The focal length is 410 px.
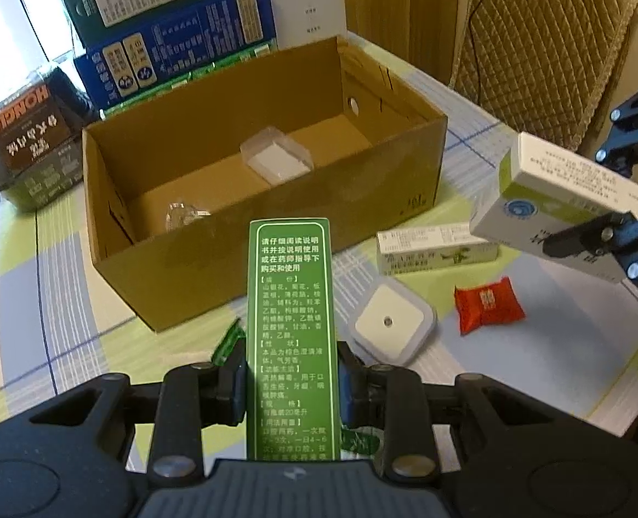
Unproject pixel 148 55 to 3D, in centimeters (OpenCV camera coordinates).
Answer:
(-21.9, -26.6, 45.2)

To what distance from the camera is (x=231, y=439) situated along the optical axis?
32.5 cm

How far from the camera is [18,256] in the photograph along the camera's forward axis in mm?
462

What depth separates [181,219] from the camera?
432mm

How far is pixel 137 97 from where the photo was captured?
0.484 meters

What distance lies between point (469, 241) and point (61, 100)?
52.6cm

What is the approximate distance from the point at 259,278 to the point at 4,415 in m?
0.419

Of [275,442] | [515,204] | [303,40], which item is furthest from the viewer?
[303,40]

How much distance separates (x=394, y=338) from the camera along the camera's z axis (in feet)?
1.101

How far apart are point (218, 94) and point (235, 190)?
12.1cm

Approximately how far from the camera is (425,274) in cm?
40.9

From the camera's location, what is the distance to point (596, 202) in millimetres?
167

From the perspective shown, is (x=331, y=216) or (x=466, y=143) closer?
(x=331, y=216)

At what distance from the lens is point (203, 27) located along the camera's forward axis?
0.465 meters

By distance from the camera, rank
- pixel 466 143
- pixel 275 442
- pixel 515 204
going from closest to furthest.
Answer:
pixel 275 442 < pixel 515 204 < pixel 466 143

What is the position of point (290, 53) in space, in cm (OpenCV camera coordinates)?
(-3.2, -24.8, 45.0)

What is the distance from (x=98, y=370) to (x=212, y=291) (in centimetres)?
15.3

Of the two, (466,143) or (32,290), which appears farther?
(466,143)

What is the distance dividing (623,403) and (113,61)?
0.695 meters

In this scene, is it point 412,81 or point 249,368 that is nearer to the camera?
point 249,368

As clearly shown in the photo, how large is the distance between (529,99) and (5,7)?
1.770 metres

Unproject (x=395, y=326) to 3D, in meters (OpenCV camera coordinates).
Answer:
(0.064, 0.057, 0.336)

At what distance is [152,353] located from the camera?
0.378 metres
